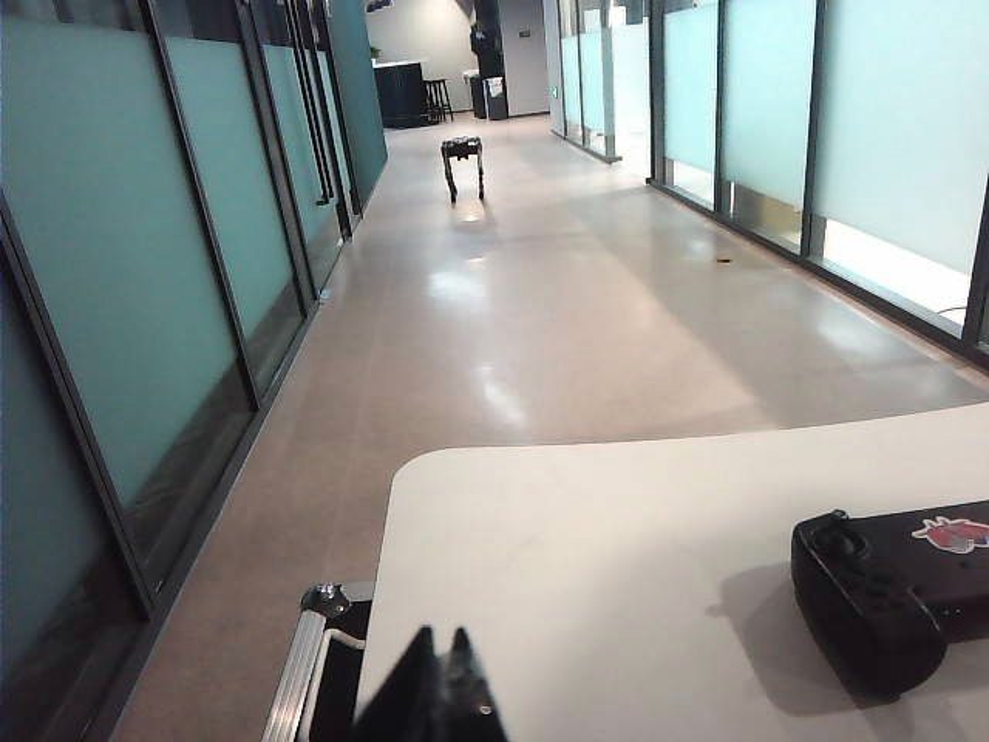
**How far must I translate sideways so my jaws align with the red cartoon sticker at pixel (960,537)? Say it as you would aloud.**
Two hundred seventy-three millimetres to the right

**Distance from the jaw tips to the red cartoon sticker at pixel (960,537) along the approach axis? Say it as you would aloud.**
Two hundred fifty-four millimetres

